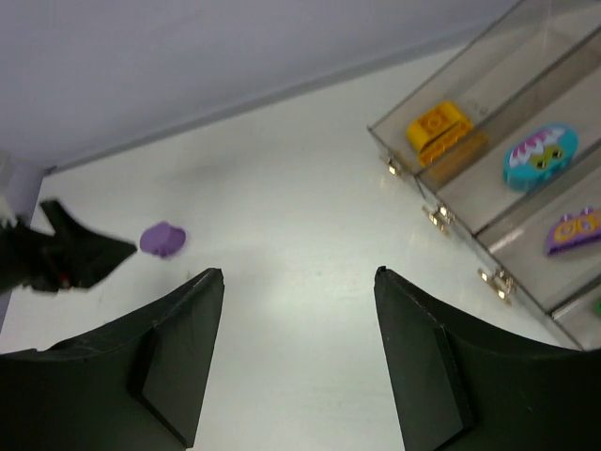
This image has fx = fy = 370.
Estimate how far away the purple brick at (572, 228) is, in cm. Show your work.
Real span ≈ 2.7 cm
Edge pixels: (568, 214), (578, 245)
Apparent span = √((578 - 568)² + (245 - 214)²) = 33 px
Distance from the camera = focal length × real span / apparent span = 370 × 2.7 / 33 = 30.3 cm
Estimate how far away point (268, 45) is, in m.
0.506
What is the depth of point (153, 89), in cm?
59.7
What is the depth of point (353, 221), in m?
0.437
